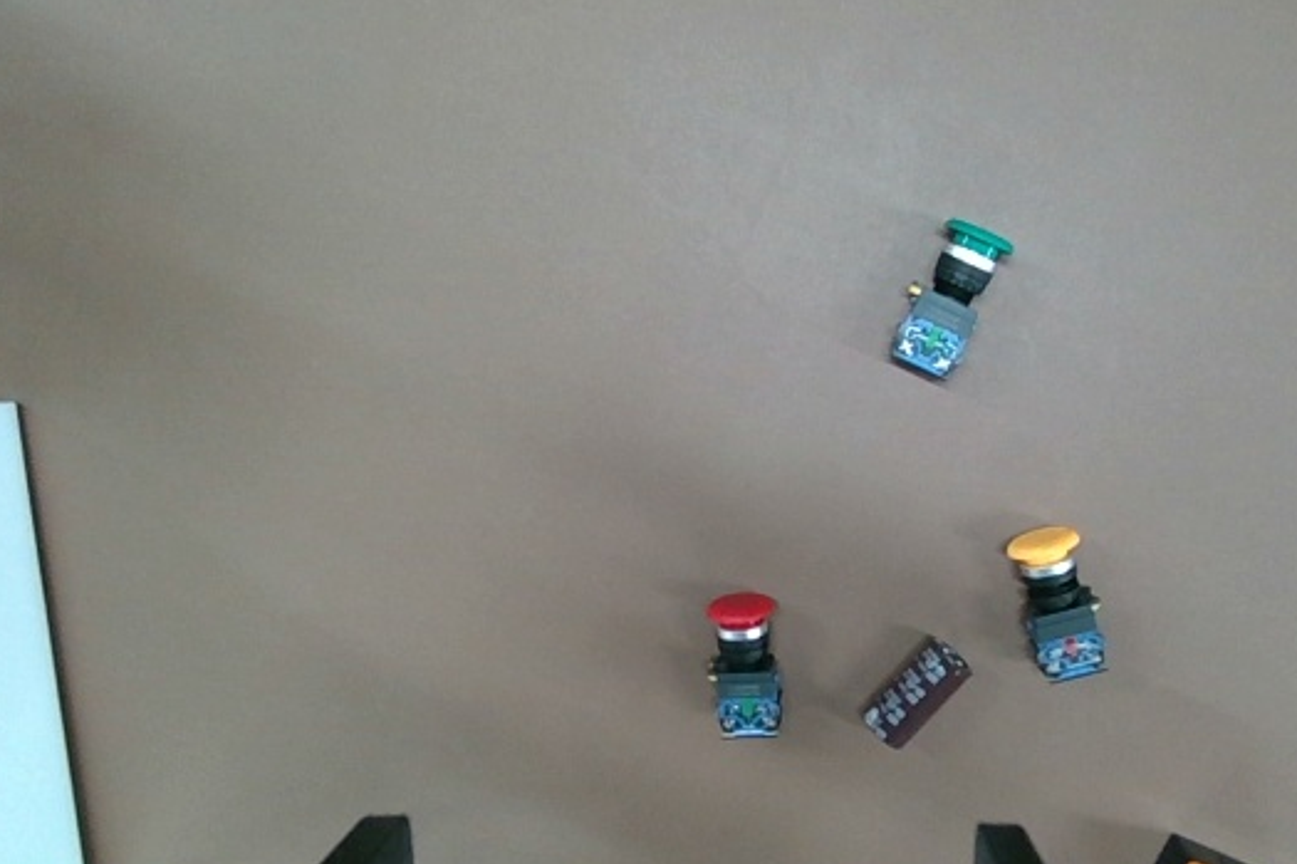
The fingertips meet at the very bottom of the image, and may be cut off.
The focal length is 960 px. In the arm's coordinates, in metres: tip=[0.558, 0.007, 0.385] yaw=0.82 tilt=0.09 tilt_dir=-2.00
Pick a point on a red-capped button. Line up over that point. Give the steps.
Red-capped button: pixel (746, 607)
Spot straight below the gripper: (801, 504)
Error right in the picture ≈ -0.031 m
Error up in the picture ≈ -0.055 m
Picture right, in the arm's axes = (cos(yaw), sin(yaw)) = (cos(0.82), sin(0.82)) = (0.682, 0.731)
Picture up, in the arm's axes = (-sin(yaw), cos(yaw)) = (-0.731, 0.682)
Move = error right × picture right + error up × picture up = -0.031 × (0.682, 0.731) + (-0.055) × (-0.731, 0.682) = (0.019, -0.060) m
New position = tip + move = (0.558, 0.007) + (0.019, -0.060) = (0.577, -0.053) m
Distance to move = √(0.019² + (-0.060)²) = 0.063 m
Lined up before the move (within 0.02 m)? 0.063 ≥ 0.02, so no
